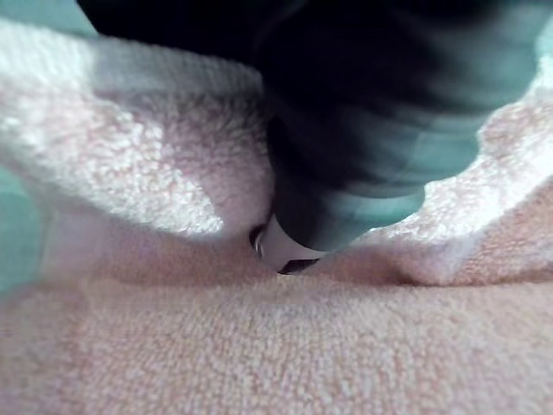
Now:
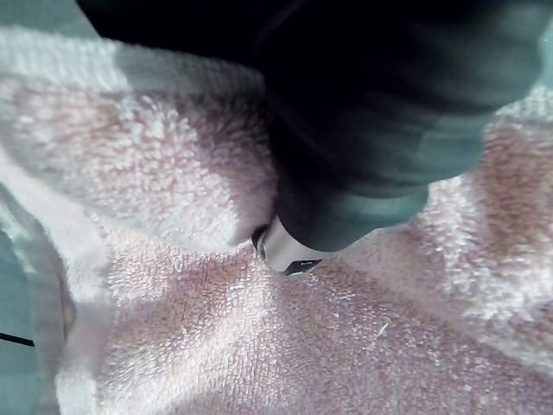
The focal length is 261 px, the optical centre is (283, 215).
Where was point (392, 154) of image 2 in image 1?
on the gripper
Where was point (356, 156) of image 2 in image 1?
on the gripper
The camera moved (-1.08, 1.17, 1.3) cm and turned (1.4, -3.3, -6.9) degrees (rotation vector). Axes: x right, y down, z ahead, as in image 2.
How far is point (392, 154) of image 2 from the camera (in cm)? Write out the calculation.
Same point in image 1: it moves with the camera, so can't triangulate
Depth ≈ 6.7 cm
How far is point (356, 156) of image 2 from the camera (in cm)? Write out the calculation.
Same point in image 1: it moves with the camera, so can't triangulate
Depth ≈ 6.6 cm
